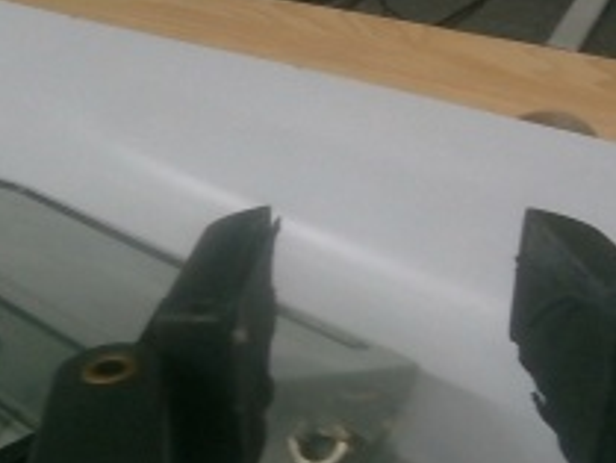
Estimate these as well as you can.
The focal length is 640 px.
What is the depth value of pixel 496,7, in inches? 60.0 in
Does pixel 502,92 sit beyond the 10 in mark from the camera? Yes
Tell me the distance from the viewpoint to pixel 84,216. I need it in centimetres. 33.5 cm
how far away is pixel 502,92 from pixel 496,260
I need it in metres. 0.147 m
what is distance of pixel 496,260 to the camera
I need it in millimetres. 276 mm
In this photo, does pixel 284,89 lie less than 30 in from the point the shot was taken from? Yes
